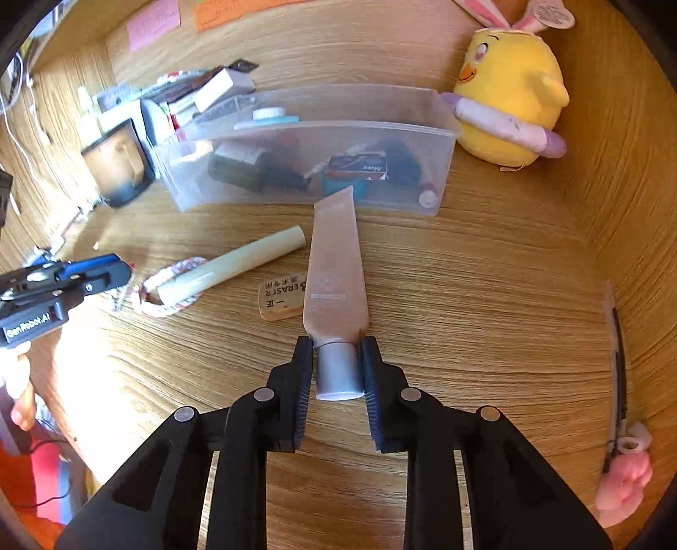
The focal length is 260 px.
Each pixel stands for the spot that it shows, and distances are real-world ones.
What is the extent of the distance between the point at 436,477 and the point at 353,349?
0.072 meters

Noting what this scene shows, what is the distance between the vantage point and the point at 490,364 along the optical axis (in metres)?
0.117

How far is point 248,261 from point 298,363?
90mm

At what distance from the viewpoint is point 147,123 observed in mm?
255

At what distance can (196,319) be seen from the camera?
0.503 feet

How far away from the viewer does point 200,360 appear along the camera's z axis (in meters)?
0.135

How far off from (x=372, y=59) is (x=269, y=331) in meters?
0.375

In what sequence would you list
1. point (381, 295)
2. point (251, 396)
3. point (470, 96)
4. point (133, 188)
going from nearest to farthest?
1. point (251, 396)
2. point (381, 295)
3. point (470, 96)
4. point (133, 188)

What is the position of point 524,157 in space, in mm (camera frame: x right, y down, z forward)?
(194, -126, 190)

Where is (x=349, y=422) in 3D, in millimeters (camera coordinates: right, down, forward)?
(7, 66, 110)

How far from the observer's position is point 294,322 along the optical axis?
147 mm

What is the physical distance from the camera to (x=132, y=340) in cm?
14.6

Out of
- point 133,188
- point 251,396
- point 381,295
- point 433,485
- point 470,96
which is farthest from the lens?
point 133,188

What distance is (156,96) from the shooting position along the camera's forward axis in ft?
0.763

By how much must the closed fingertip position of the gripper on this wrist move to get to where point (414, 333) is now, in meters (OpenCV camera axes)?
(0.043, -0.008, 0.006)

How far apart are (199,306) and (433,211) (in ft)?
0.603

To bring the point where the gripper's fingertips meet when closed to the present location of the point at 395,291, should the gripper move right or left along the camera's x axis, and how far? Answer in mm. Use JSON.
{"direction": "right", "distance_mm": 36}

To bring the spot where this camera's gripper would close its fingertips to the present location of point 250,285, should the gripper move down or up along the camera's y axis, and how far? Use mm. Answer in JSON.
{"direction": "up", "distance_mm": 33}

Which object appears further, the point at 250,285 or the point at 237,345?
the point at 250,285

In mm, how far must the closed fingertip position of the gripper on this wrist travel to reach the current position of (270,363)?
36

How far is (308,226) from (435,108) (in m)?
0.177

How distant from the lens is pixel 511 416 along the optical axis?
0.318 ft

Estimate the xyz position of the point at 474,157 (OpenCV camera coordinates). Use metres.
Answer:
(0.168, -0.147, 0.253)

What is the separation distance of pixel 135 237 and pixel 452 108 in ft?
1.158

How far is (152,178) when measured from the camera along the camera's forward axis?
0.308 meters

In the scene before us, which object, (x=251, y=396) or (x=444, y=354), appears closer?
(x=251, y=396)

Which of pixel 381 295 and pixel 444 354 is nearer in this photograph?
pixel 444 354
